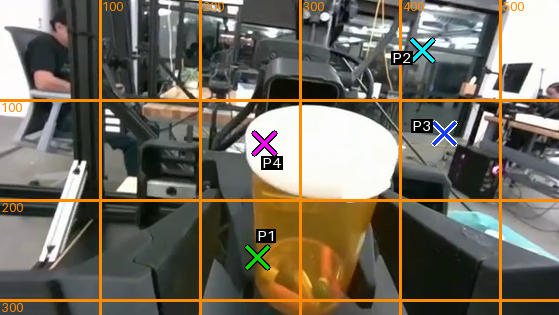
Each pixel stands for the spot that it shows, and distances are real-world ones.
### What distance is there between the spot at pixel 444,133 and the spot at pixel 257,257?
20 feet

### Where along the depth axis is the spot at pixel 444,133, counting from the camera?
18 feet

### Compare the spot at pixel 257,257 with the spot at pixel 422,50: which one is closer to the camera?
The spot at pixel 257,257

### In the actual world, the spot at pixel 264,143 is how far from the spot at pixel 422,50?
19 feet

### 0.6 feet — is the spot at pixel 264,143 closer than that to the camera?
Yes

